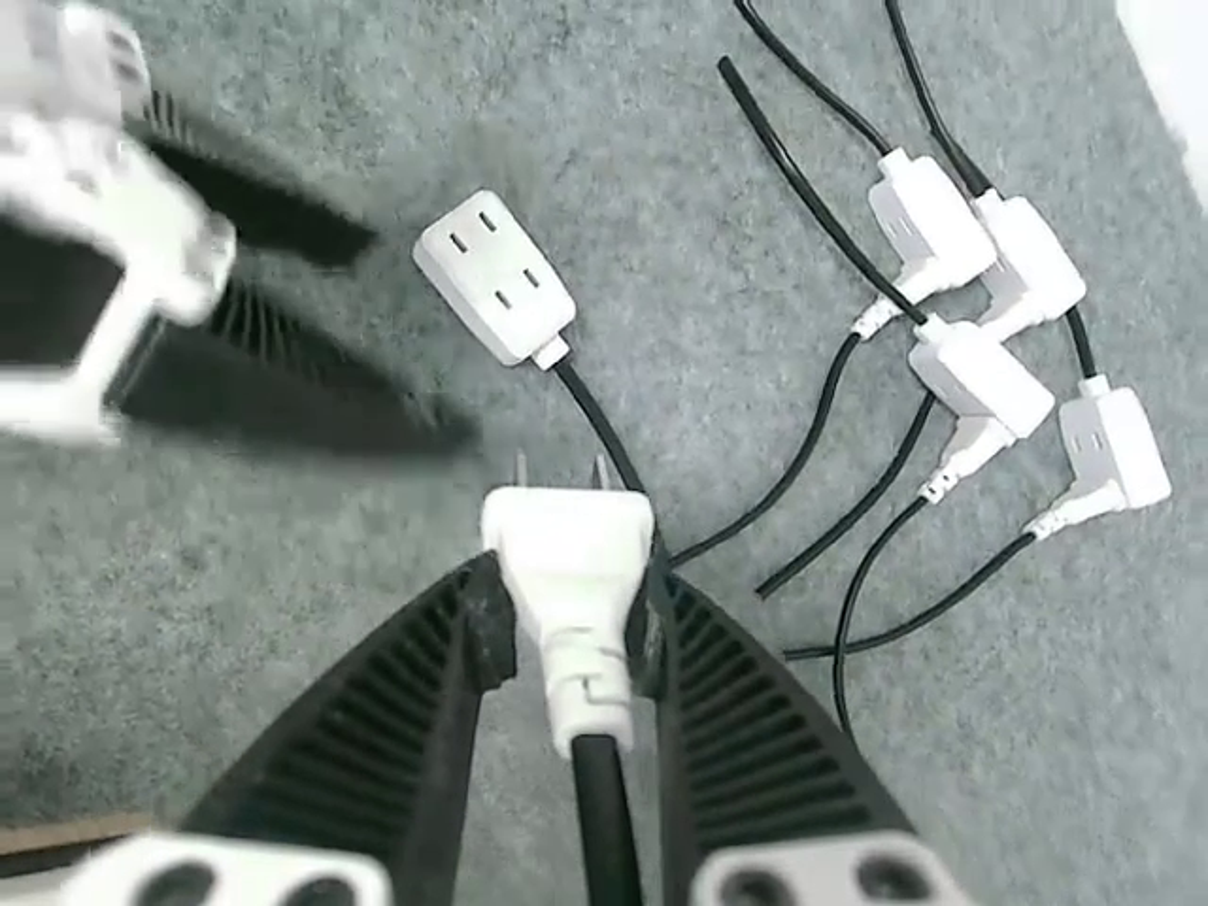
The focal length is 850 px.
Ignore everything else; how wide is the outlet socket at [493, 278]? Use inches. Approx. 1.3 in
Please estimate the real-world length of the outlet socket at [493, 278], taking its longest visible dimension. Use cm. Approx. 4.9 cm
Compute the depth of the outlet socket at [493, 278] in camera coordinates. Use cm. Approx. 26.6 cm
